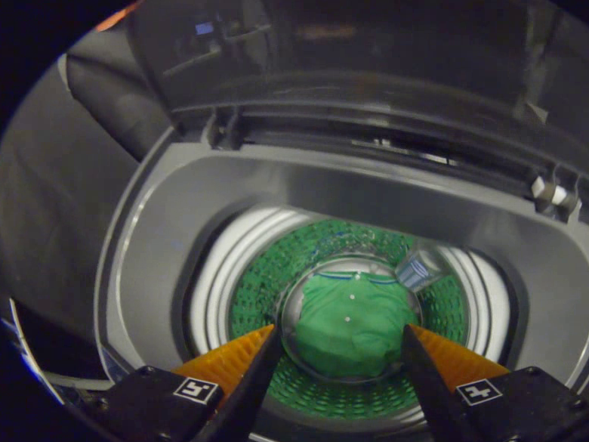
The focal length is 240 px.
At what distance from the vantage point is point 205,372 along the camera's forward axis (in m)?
0.09

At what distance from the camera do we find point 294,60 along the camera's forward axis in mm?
114

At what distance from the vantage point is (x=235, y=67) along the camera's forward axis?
0.417ft

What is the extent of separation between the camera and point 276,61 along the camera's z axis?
118mm

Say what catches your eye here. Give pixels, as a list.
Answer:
- lid hinge (555, 191)
- transparent lid (385, 51)
- drum (264, 278)
- top-loading washing machine (174, 233)
- grey plastic collar (536, 263)
- green shirt (351, 323)

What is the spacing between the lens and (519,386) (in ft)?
0.12
